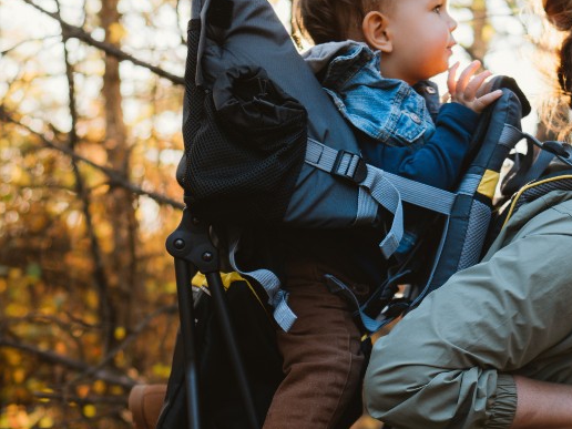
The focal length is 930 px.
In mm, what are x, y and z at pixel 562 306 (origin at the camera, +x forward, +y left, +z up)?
(1368, -416, -138)

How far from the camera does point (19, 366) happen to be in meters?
6.14

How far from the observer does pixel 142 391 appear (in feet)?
6.41

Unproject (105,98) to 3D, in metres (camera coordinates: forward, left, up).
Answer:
(5.08, 0.95, 0.61)

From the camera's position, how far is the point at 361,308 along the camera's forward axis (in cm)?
175

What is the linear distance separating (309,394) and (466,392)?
418 mm

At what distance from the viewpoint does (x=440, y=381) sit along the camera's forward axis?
52.3 inches

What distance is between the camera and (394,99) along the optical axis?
5.96 ft

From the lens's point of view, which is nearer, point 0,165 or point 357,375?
point 357,375

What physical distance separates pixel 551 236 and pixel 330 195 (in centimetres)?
40

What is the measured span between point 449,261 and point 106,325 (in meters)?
2.44

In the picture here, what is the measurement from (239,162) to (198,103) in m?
0.16

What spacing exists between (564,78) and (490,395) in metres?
0.78

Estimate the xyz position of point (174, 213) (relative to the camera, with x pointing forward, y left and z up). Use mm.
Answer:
(4900, 576, 2)

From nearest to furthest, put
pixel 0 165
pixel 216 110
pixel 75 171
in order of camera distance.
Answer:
pixel 216 110 → pixel 75 171 → pixel 0 165

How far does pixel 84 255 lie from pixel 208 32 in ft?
12.4

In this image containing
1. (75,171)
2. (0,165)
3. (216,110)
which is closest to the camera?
(216,110)

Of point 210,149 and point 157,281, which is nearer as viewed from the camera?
point 210,149

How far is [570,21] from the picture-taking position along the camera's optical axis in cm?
180

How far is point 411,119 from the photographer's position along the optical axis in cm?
180

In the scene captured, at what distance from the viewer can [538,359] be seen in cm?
149

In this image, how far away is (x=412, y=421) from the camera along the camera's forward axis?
1.35 m

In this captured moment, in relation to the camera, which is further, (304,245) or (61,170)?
(61,170)
